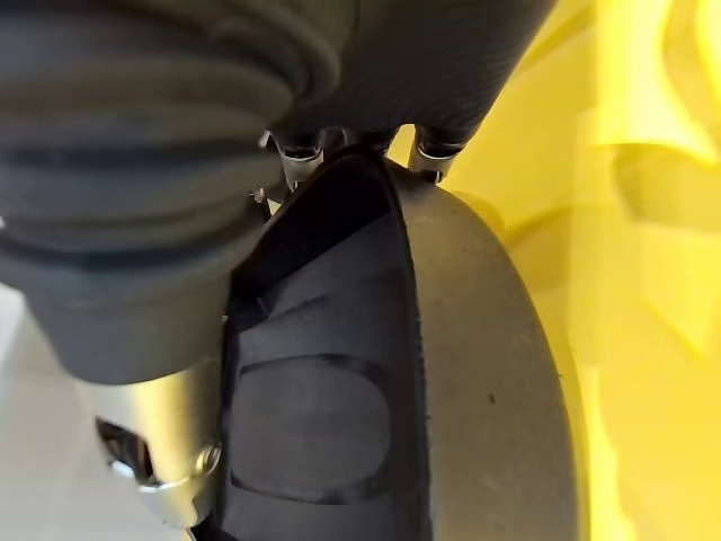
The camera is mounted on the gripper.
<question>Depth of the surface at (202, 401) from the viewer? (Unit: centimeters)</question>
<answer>8.3</answer>
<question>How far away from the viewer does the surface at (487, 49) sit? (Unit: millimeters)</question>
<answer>64</answer>
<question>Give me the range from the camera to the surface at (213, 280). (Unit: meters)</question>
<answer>0.063</answer>
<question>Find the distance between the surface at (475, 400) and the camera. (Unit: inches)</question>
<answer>2.7</answer>
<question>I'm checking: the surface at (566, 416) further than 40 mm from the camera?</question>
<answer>yep</answer>
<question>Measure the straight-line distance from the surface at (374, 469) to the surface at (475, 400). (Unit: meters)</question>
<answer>0.108</answer>
